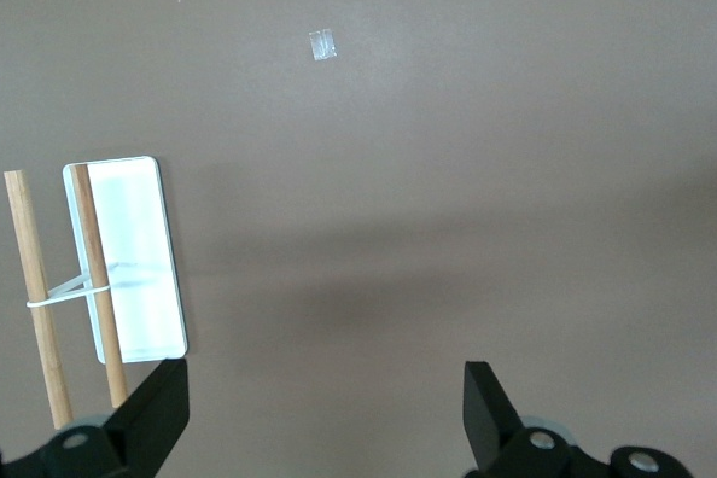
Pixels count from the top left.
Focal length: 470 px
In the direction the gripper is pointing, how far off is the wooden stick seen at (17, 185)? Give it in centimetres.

The wooden stick seen at (17, 185) is 23.5 centimetres ahead.

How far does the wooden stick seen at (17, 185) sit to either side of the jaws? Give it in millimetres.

About 279 millimetres left, I think.

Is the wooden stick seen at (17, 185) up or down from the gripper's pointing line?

In the gripper's frame, pointing straight at the wooden stick seen at (17, 185) requires the gripper to move up.

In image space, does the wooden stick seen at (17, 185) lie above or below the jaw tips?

The wooden stick seen at (17, 185) appears above the jaw tips in the photo.

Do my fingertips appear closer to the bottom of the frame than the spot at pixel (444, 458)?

No.

